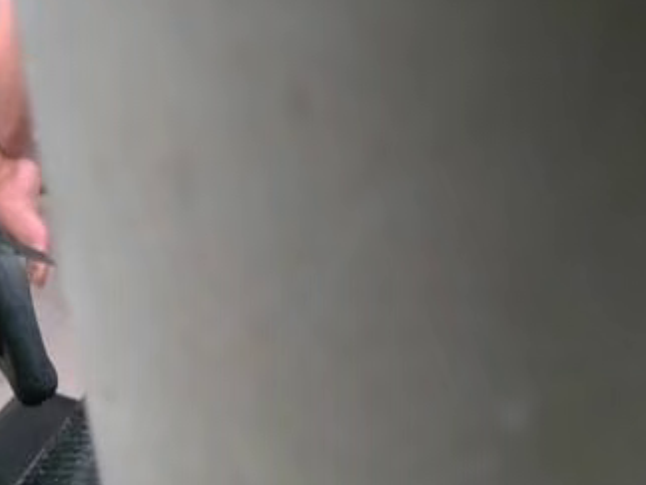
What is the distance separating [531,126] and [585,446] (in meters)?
0.022

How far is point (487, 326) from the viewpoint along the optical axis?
0.051 meters

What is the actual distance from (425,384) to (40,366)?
0.695 ft

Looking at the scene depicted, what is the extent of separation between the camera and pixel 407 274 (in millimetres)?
51

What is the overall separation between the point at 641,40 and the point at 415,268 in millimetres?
18

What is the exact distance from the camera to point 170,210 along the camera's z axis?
0.054 meters

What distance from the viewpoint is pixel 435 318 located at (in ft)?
0.169

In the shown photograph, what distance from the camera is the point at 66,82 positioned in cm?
5.5

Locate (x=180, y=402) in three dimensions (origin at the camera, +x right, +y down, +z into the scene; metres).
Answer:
(-0.010, 0.012, 0.058)

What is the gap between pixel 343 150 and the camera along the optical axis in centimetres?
4.9

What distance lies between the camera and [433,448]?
2.16 inches

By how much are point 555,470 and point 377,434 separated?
1.2cm

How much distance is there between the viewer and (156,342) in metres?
0.058

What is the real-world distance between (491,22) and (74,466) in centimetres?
5.3

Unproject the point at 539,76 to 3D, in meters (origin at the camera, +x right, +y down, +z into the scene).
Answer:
(0.012, -0.009, 0.046)

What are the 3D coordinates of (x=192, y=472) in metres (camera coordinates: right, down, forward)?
(-0.010, 0.017, 0.060)

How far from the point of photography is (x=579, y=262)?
5.0 cm
